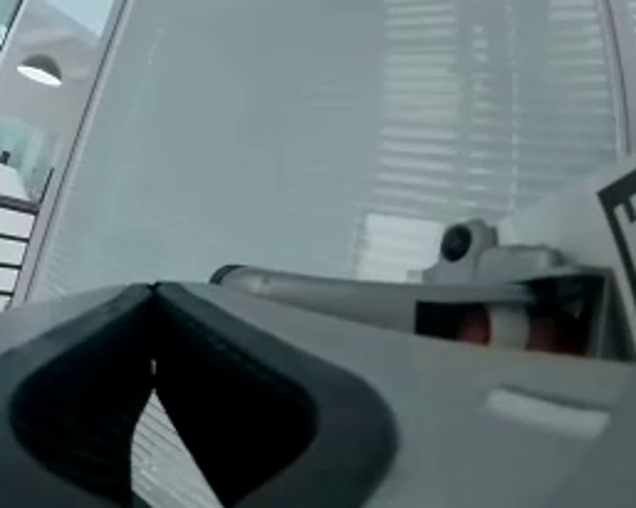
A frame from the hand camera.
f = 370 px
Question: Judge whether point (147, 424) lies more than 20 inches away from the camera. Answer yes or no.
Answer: Yes

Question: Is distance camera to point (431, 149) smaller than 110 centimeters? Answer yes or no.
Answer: Yes

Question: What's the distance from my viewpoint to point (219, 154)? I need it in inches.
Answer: Its depth is about 28.0 inches.

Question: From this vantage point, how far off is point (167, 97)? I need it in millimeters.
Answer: Close to 752 millimeters.

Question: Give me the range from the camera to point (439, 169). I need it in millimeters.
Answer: Depth: 608 millimeters.

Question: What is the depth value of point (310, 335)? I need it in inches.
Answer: The camera is 3.6 inches from point (310, 335).

